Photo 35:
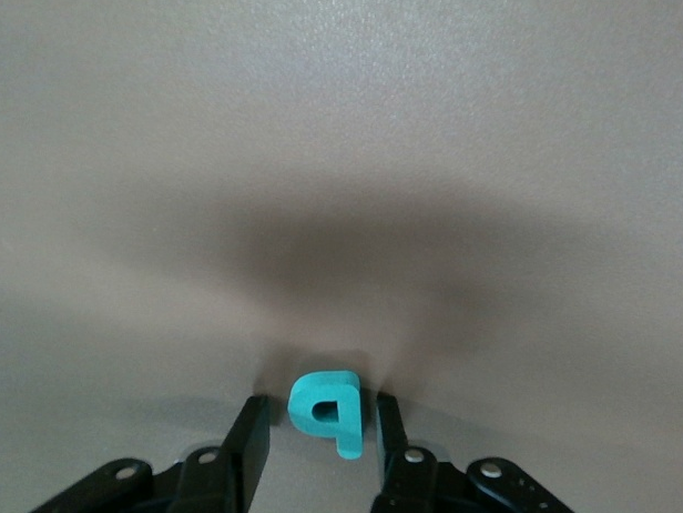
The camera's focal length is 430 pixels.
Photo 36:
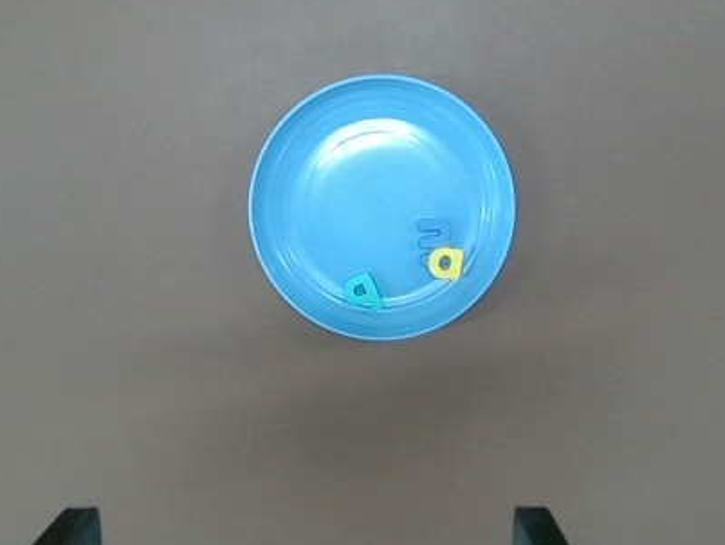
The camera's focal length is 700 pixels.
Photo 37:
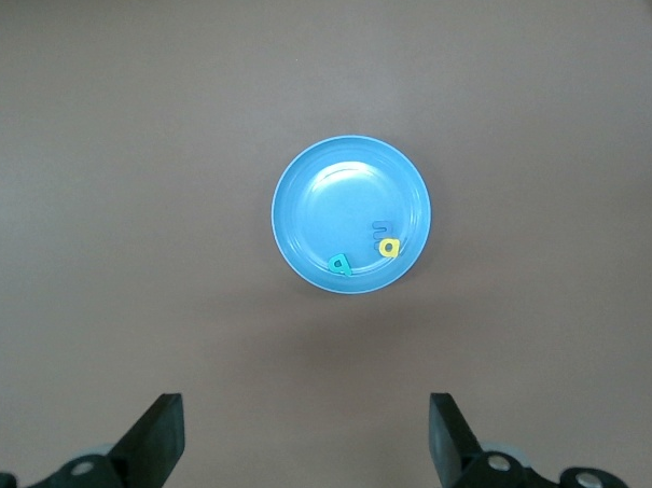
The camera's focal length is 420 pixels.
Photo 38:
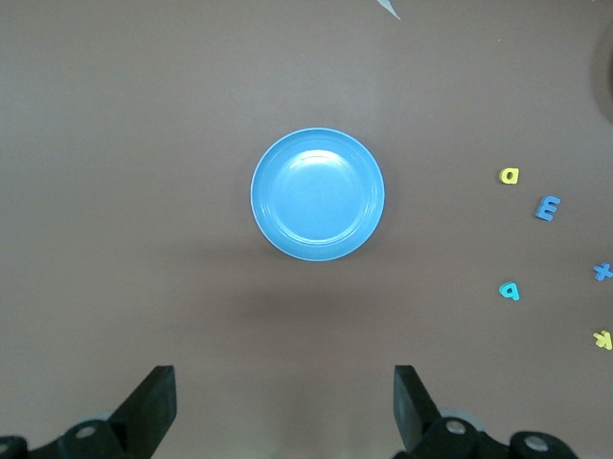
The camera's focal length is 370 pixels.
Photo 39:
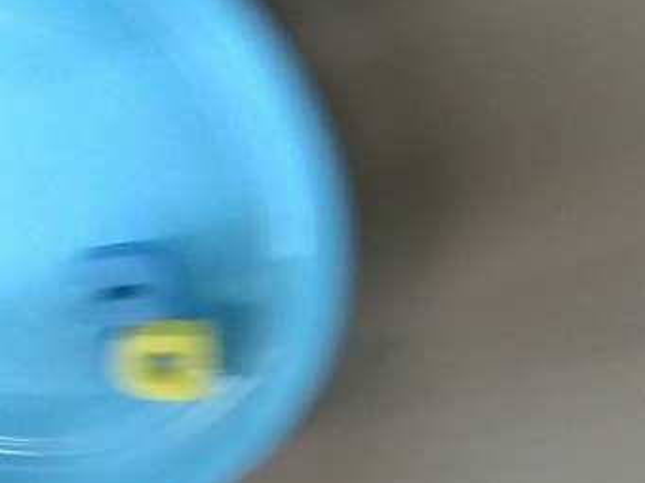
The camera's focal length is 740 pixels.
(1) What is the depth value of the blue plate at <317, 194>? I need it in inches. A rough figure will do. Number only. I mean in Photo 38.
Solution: 22
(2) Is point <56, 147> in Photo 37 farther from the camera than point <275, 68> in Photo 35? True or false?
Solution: true
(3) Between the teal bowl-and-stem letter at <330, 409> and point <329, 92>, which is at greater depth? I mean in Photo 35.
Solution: teal bowl-and-stem letter at <330, 409>
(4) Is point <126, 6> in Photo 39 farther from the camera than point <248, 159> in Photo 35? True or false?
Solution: true
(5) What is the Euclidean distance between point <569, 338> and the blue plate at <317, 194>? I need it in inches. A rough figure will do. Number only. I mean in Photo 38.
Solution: 19
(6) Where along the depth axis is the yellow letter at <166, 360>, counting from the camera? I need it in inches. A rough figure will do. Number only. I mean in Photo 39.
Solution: 8
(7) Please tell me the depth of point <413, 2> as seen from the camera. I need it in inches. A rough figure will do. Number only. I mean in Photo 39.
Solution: 7
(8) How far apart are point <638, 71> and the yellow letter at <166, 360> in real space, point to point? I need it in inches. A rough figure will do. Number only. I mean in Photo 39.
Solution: 5
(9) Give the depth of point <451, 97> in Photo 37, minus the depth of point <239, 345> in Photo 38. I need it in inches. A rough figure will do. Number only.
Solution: -4
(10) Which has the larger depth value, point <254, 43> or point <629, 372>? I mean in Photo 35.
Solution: point <629, 372>
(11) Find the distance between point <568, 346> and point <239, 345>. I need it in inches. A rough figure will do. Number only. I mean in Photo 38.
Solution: 22
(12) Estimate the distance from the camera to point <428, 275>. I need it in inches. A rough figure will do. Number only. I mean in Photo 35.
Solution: 6
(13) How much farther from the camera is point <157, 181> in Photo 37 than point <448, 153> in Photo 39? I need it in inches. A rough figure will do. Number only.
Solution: 14
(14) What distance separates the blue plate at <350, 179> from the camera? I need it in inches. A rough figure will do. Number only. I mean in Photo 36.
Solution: 21
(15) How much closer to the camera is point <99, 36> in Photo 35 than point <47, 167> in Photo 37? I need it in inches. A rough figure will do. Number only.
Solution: 17
